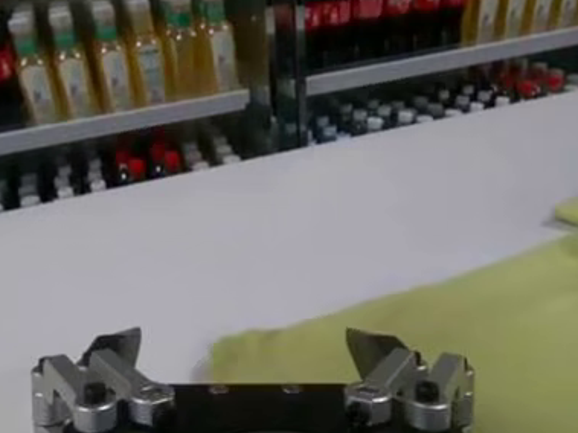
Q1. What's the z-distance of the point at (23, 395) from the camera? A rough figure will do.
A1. ~261 mm

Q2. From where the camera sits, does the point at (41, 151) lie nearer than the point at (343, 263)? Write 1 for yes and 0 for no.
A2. 0

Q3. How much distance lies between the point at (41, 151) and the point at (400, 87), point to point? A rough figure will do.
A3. ~946 mm

